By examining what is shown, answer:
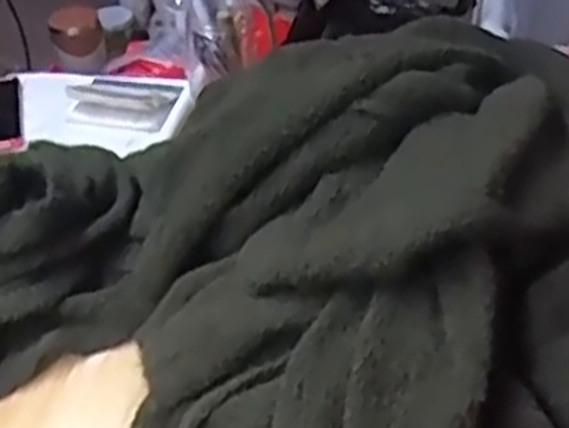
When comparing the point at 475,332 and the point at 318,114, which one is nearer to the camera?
the point at 475,332

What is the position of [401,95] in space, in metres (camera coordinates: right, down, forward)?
(0.096, -0.097, 0.745)

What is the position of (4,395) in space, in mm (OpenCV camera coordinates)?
(-252, 163, 797)

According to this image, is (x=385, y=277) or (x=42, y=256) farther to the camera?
(x=42, y=256)

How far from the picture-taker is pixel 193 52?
1073 mm

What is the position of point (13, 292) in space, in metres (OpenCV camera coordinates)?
(-0.253, 0.073, 0.827)

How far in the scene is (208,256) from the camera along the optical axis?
2.651 ft

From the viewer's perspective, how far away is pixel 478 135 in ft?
2.36

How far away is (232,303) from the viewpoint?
27.82 inches

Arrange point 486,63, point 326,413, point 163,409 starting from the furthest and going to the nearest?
point 486,63, point 163,409, point 326,413

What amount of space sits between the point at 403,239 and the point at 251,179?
7.23 inches

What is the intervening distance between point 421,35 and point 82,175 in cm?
35.3

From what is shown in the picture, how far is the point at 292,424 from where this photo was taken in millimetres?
623

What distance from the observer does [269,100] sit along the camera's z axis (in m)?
0.78

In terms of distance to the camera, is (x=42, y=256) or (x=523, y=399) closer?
(x=523, y=399)

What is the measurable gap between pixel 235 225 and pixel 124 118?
0.39 m

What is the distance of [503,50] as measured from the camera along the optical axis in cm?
84.0

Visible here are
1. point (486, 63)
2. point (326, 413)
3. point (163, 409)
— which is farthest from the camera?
point (486, 63)

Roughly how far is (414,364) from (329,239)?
0.11 m

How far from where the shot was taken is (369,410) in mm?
617

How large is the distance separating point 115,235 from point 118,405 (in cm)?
18.1

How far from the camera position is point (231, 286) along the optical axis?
720 mm

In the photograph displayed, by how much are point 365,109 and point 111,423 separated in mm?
354
